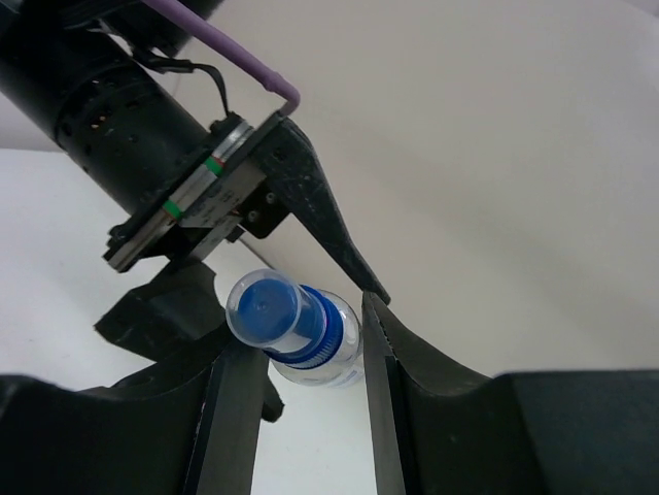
**Question:** The spot at (159, 168) is how far from the camera? Measure in inches.
**Answer:** Around 7.0 in.

**Question:** Please tell me the depth of the spot at (218, 458) as seen from the camera. Measure in inches.
**Answer:** Around 3.1 in.

**Question:** Between the spot at (218, 458) and the spot at (66, 41), what's the distance? Measure in inches.
**Answer:** Around 7.2 in.

**Question:** So which is further, the spot at (66, 41) or the spot at (571, 281)?
**Answer:** The spot at (571, 281).

**Question:** What depth would a depth sensor at the camera report for the spot at (66, 191)? Measure in inches.
**Answer:** Around 21.6 in.

**Question:** Find the depth of the spot at (585, 32). Measure in inches.
**Answer:** Around 19.0 in.

**Question:** How far is the spot at (614, 210) from where the picture was taken? Measure in inches.
**Answer:** Around 19.4 in.

**Question:** In three-dimensional space, how far apart are the spot at (585, 32) and the spot at (159, 168)? Measure in inches.
**Answer:** Around 21.1 in.

